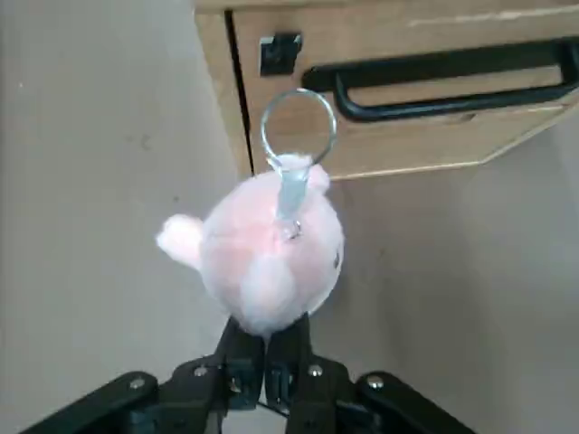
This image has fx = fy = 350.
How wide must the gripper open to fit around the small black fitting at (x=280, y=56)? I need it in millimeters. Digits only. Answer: 21
